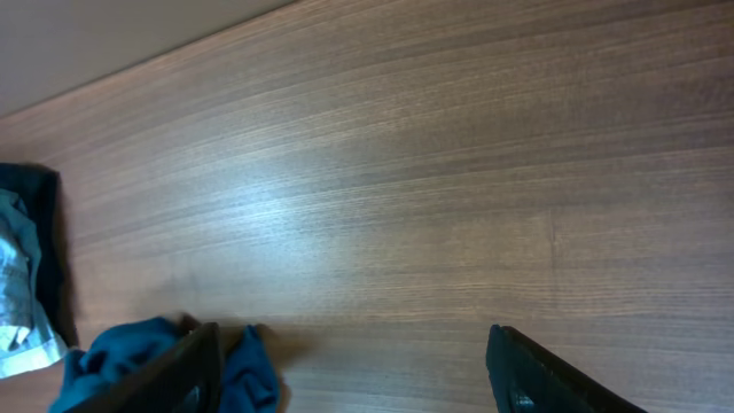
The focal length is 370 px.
Would the gripper have to move left or right to meet the blue garment seen at (254,374)? Answer in a sentence.

From the hand's current position, the blue garment seen at (254,374) is to the left.

Along the gripper's pointing direction, would the blue garment seen at (254,374) lie beyond a 500 mm advance?

No.

